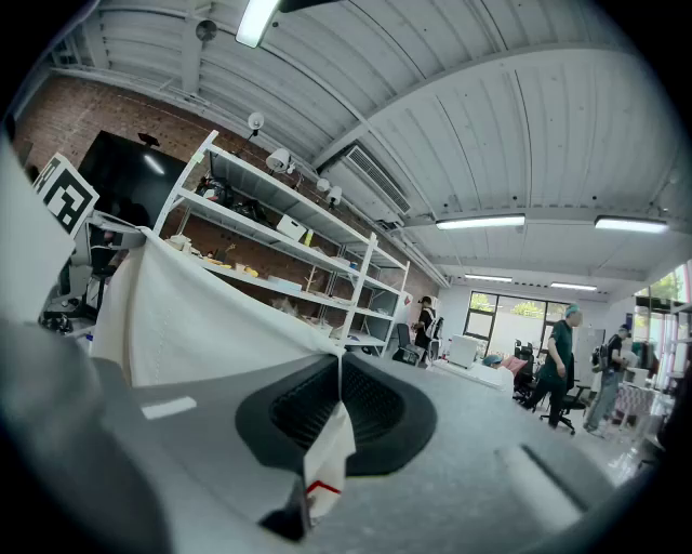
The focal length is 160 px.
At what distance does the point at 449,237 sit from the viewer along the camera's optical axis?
116.83 inches

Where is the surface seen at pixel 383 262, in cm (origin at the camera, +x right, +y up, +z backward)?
(64.0, 19.5, -265.9)

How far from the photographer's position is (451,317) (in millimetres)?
5029

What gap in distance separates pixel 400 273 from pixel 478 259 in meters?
2.007

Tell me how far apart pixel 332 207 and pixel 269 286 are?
3.459ft

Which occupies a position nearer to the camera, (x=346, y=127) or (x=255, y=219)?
(x=255, y=219)

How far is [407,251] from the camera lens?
11.177 ft

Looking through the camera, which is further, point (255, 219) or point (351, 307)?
point (351, 307)

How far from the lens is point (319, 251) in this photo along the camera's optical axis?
169.7cm

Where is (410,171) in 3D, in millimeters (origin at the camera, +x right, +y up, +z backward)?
(848, 1329, -1822)

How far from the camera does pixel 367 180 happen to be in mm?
1942

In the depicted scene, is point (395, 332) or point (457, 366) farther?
point (395, 332)

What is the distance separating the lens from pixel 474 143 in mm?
1097

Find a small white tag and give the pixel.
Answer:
(328, 459)

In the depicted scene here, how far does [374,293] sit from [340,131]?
2555 millimetres

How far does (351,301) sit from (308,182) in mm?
1708

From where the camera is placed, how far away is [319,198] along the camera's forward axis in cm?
219.1

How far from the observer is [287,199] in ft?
4.861
